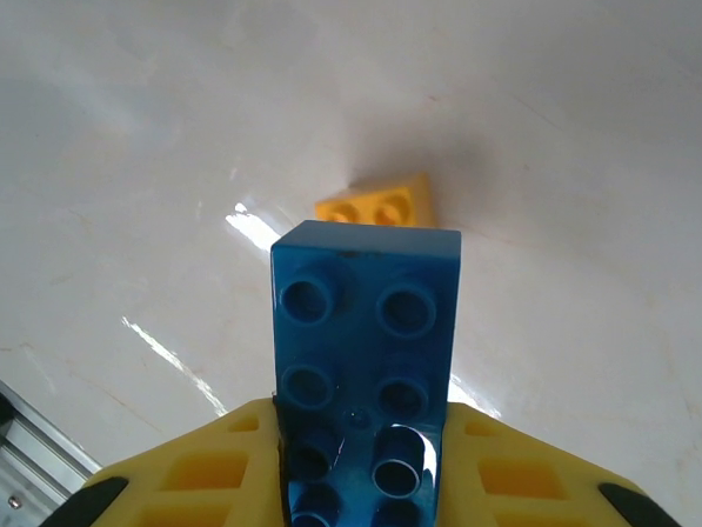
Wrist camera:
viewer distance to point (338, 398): 81 mm
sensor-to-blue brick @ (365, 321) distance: 76 mm
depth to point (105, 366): 256 mm
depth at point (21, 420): 294 mm
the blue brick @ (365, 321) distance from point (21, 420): 317 mm
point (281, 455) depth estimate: 72 mm
